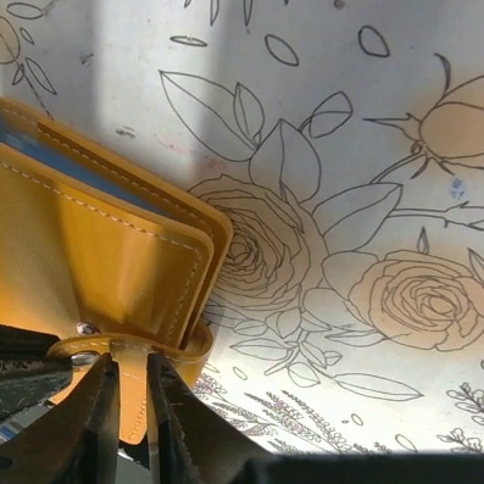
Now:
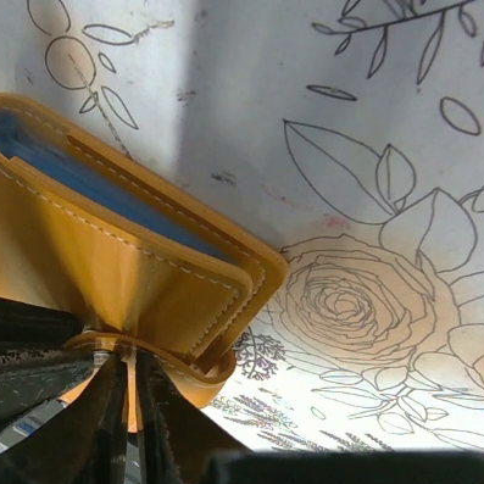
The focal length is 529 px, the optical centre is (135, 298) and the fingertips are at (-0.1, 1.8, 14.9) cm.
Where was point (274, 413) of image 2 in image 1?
[205, 379]
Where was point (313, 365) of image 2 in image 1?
[226, 318]
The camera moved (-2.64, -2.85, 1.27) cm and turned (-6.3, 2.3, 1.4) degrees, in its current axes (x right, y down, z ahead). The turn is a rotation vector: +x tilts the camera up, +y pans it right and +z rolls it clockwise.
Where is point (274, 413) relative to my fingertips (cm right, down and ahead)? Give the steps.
Match in image 1: (205, 379)
Lens distortion: small
With the camera's turn undone = (205, 379) rotated by (6.3, -2.3, -1.4) degrees = (184, 319)
Shift in y = 319 - 413 = -94 px
Pixels from centre = 319 - 298 = 21 px
Depth = (focal length · move down - pixels from centre · move ahead) / shift = (529 · (-2.85) - 21 · 1.27) / (-94) = (-1507.65 - 26.67) / (-94) = -1534.32 / (-94) = 16.3 cm
Right of the camera = (x - centre x) · depth / focal length = (274 - 135) · 16.3 / 529 = 4.3 cm
Down from the camera = (y - centre y) · depth / focal length = (413 - 298) · 16.3 / 529 = 3.5 cm
From the fingertips = (right, down, depth) - fingertips = (4.3, 3.5, 16.3) - (-0.1, 1.8, 14.9) = (4.4, 1.7, 1.4) cm
Would closing now pinch that exact spot? no
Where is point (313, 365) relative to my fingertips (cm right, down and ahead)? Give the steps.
Match in image 1: (226, 318)
Lens distortion: small
With the camera's turn undone = (226, 318) rotated by (6.3, -2.3, -1.4) degrees = (204, 258)
Shift in x = 204 - 313 = -109 px
Pixels from centre = 204 - 135 = 69 px
Depth = (focal length · move right - pixels from centre · move ahead) / shift = (529 · (-2.64) - 69 · 1.27) / (-109) = (-1396.56 - 87.63) / (-109) = -1484.19 / (-109) = 13.6 cm
Right of the camera = (x - centre x) · depth / focal length = (313 - 135) · 13.6 / 529 = 4.6 cm
Down from the camera = (y - centre y) · depth / focal length = (365 - 298) · 13.6 / 529 = 1.7 cm
From the fingertips = (right, down, depth) - fingertips = (4.6, 1.7, 13.6) - (-0.1, 1.8, 14.9) = (4.7, -0.1, -1.3) cm
Would closing now pinch that exact spot? maybe
